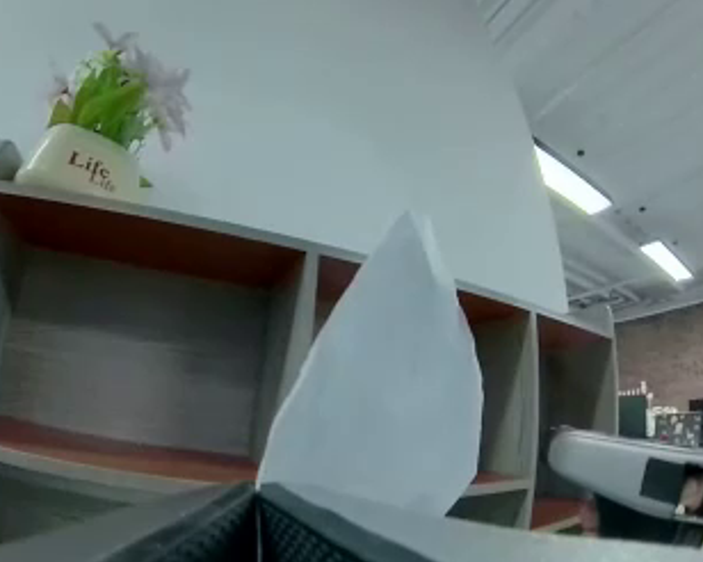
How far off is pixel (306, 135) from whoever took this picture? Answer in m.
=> 0.533 m
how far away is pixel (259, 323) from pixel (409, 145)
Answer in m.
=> 0.448 m
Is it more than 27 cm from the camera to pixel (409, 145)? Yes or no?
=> yes
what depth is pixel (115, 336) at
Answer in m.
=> 0.312 m
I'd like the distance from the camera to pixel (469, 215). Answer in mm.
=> 658 mm
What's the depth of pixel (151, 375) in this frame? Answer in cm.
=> 32.0 cm
